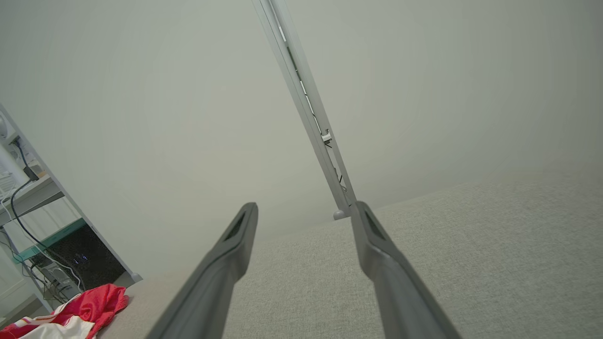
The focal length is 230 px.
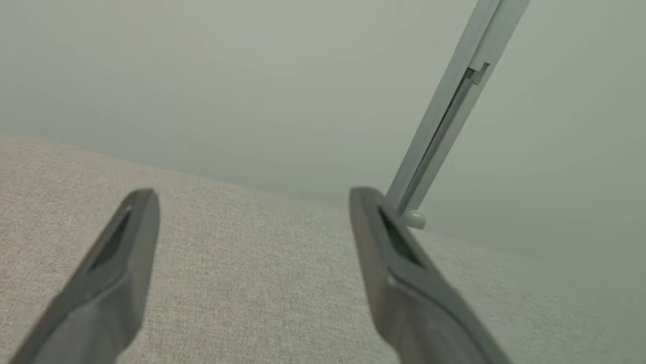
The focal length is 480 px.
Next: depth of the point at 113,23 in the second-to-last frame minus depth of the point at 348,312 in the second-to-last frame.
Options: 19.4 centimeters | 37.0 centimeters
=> 37.0 centimeters
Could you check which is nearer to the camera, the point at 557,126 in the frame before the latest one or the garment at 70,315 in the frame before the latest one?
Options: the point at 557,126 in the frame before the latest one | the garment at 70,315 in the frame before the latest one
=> the garment at 70,315 in the frame before the latest one
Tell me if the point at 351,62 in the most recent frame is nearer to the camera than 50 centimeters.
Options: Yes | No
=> No
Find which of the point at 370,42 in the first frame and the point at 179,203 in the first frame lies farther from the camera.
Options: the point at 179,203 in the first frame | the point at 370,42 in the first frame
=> the point at 179,203 in the first frame
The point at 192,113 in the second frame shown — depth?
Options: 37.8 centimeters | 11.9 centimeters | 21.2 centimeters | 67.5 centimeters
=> 67.5 centimeters
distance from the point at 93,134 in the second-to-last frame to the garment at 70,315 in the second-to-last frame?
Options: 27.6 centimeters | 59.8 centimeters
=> 59.8 centimeters
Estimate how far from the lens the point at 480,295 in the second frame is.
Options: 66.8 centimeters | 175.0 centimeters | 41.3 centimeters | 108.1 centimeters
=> 41.3 centimeters
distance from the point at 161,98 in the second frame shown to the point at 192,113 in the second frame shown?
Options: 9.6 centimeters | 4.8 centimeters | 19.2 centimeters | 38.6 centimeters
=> 4.8 centimeters
